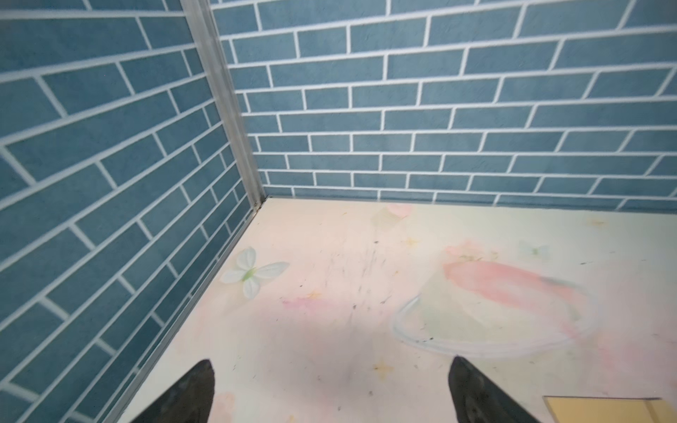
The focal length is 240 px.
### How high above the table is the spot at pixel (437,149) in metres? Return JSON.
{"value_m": 0.096}

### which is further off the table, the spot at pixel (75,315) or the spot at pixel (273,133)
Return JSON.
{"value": "spot at pixel (273,133)"}

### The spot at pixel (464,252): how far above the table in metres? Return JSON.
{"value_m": 0.000}

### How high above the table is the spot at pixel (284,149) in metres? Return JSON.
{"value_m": 0.097}

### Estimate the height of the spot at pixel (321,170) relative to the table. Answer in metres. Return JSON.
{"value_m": 0.047}

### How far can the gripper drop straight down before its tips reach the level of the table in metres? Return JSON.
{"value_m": 0.204}

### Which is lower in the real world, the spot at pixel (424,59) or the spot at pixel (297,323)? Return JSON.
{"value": "spot at pixel (297,323)"}

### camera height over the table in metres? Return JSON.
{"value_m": 0.303}

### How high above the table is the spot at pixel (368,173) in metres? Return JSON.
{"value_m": 0.043}

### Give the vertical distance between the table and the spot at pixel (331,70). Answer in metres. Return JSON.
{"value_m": 0.237}

